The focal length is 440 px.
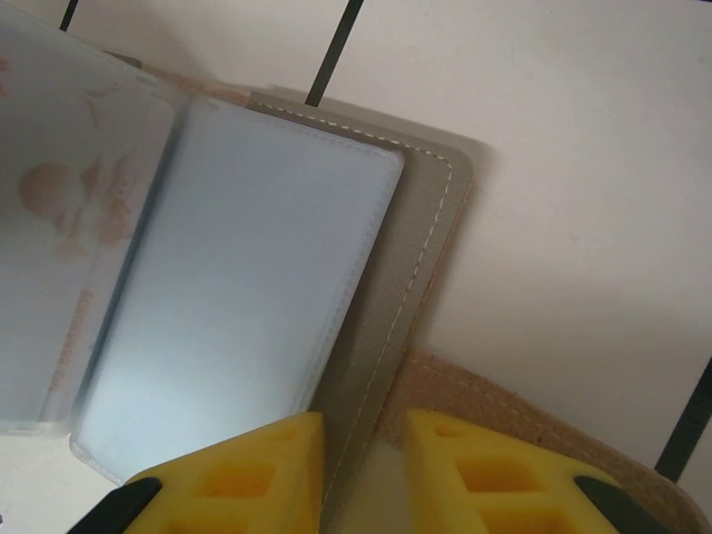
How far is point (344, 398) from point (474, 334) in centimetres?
3.1

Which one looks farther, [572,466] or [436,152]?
[436,152]

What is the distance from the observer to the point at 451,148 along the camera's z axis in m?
0.096

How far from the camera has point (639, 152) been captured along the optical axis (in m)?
0.084

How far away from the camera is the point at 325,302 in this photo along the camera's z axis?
91mm

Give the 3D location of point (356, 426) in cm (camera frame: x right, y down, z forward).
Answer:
(0.0, 3.3, 9.4)

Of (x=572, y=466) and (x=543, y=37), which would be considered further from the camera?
(x=543, y=37)

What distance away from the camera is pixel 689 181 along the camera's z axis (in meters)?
0.081

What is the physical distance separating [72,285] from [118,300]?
11 millimetres

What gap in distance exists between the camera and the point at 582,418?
8.4 cm

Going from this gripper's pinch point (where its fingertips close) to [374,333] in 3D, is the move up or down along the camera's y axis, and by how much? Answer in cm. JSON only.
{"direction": "up", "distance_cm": 2.1}

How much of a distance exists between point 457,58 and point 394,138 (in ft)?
0.074

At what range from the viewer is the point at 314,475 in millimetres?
80

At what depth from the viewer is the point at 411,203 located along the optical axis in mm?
92

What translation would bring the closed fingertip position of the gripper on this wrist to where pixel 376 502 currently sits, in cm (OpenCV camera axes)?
(0.3, 1.6, 0.3)

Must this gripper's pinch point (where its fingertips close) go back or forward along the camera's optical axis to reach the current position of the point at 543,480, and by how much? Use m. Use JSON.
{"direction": "back", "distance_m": 0.031}

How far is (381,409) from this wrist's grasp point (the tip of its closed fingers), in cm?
0.6

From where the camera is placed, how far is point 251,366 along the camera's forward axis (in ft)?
0.313

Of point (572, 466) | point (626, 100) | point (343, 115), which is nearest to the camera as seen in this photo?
point (572, 466)

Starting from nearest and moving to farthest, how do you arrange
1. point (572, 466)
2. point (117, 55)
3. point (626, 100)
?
point (572, 466), point (626, 100), point (117, 55)

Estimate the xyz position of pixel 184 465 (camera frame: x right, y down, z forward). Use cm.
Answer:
(-2.7, 3.0, 6.8)

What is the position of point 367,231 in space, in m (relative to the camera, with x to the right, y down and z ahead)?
(0.002, -0.008, 0.089)

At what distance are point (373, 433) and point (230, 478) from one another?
0.111ft

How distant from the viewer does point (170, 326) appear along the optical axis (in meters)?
0.103

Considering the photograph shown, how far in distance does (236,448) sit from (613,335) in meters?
0.072

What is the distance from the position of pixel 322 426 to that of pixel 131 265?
0.206 feet

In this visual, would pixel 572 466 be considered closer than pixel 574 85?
Yes
